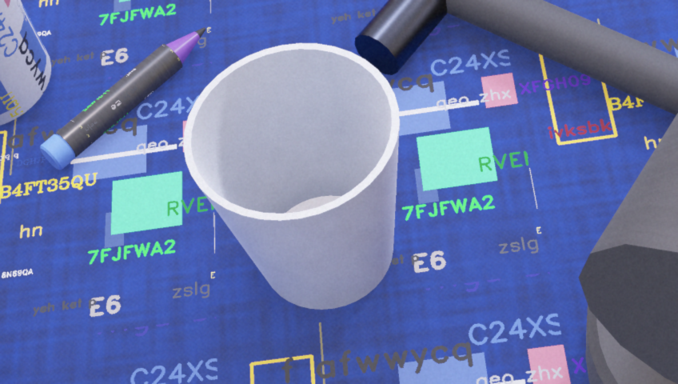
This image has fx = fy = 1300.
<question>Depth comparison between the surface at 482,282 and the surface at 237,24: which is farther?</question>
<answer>The surface at 237,24 is further.</answer>
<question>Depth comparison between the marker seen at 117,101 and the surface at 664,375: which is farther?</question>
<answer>The marker seen at 117,101 is further.</answer>
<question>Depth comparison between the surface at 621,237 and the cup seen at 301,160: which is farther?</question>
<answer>The cup seen at 301,160 is further.</answer>
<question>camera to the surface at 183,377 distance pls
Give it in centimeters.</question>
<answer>About 57.1 centimetres.</answer>
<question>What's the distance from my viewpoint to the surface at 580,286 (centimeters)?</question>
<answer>The depth is 56.8 centimetres.</answer>
